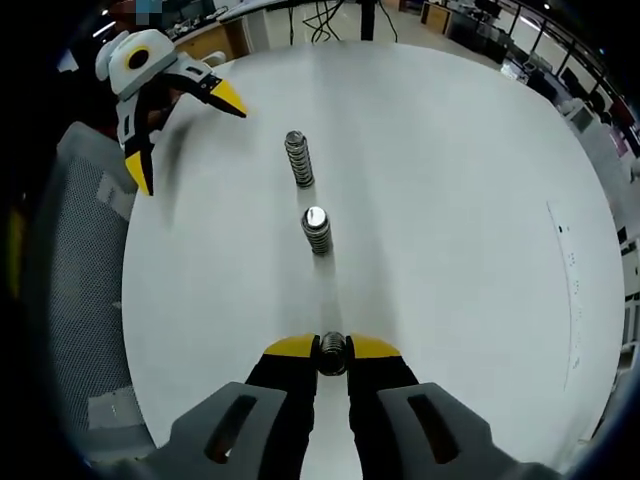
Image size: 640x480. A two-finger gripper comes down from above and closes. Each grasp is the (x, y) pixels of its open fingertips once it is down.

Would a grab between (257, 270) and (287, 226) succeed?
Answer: No

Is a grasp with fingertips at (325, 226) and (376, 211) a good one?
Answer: No

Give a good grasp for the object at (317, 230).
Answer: [[292, 243], [346, 230]]

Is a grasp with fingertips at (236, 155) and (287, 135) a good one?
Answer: No

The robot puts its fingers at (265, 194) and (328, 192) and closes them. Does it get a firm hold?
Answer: No

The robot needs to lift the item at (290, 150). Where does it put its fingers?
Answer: [[283, 162], [317, 165]]

